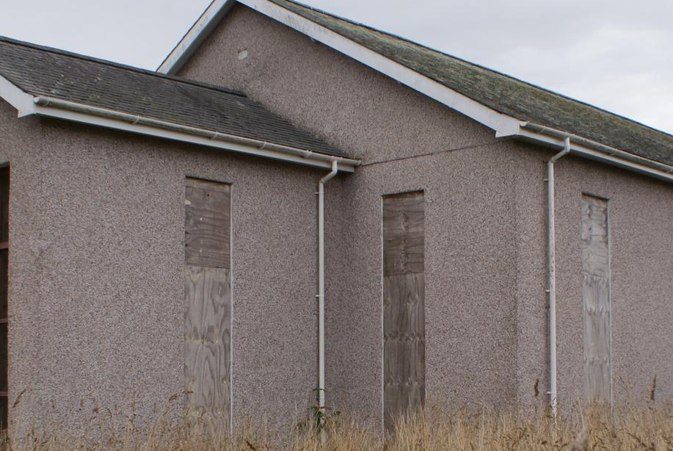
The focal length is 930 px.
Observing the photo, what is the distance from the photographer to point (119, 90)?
1070 centimetres

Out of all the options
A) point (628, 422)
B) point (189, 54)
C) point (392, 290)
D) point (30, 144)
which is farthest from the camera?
point (189, 54)

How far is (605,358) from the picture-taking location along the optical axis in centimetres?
1111

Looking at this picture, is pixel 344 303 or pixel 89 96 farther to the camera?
pixel 344 303

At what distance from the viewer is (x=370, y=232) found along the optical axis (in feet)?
38.1

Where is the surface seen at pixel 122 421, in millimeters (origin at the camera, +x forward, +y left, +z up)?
(9497, 2174, -2005)

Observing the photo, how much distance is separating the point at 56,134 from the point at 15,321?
1.87m

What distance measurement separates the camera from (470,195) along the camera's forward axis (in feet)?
35.1

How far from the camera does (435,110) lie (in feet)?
36.7

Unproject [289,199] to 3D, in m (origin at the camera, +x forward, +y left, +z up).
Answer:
(11.40, 0.56, 0.30)

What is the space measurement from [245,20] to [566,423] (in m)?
7.79

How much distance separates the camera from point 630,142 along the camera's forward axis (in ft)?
45.4

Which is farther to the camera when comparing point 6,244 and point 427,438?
point 6,244

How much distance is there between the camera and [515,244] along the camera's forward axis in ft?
33.6

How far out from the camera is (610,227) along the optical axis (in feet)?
38.0

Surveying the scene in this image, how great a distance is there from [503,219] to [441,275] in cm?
105

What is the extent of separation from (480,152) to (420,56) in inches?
128

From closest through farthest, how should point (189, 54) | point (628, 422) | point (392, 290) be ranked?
point (628, 422), point (392, 290), point (189, 54)

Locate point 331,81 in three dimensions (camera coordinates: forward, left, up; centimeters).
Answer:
(1234, 5, 184)

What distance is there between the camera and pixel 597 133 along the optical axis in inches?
510

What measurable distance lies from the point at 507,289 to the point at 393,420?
2.12 m

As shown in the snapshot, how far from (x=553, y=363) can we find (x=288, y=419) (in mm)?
3193
